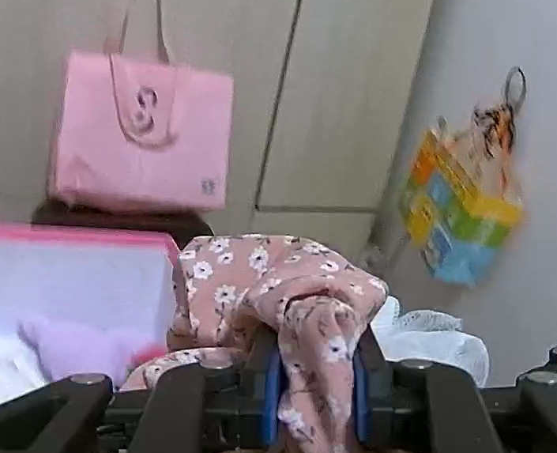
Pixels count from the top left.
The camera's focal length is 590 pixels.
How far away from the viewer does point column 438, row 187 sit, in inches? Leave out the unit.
44.5
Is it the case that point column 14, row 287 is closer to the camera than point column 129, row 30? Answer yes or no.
Yes.
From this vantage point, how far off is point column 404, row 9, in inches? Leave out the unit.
50.3
